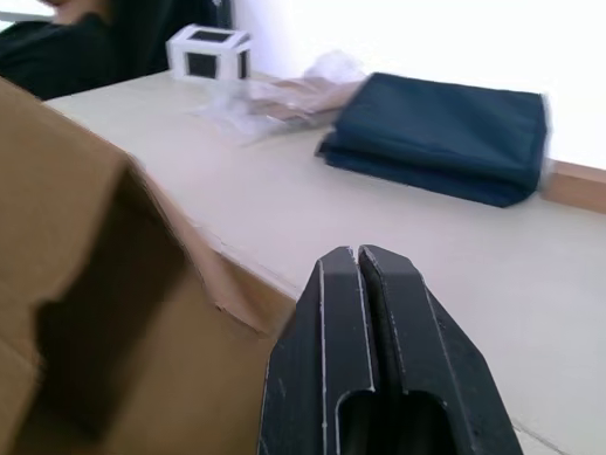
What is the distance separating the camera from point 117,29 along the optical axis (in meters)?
0.891

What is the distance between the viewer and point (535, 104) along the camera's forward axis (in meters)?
0.504

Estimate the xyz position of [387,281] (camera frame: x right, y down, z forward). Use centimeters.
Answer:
(1.4, 0.9, 7.5)

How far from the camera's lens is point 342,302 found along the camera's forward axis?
0.072 m

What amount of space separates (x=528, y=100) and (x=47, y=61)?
0.794 metres

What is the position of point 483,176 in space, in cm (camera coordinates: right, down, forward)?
(17.3, -4.9, 44.4)

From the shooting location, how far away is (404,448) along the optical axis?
0.203ft

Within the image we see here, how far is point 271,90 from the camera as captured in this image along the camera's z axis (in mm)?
639

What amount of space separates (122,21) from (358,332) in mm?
992

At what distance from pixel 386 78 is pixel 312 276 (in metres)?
0.526

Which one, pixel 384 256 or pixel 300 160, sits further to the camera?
pixel 300 160

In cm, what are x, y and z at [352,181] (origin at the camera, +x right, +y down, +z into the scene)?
(5.0, -4.7, 47.7)

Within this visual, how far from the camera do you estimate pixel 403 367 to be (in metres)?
0.060

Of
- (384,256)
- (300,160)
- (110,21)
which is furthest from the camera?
(110,21)

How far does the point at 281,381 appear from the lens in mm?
62

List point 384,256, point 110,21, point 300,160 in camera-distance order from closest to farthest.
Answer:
point 384,256 < point 300,160 < point 110,21

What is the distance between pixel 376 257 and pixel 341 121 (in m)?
0.423

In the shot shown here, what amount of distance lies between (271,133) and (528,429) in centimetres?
42.9

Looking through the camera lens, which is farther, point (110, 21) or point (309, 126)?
point (110, 21)

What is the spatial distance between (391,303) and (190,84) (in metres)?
0.743

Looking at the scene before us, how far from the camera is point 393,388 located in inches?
2.35

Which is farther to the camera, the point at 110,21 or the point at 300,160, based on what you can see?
the point at 110,21

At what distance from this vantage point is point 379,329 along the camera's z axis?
68 millimetres
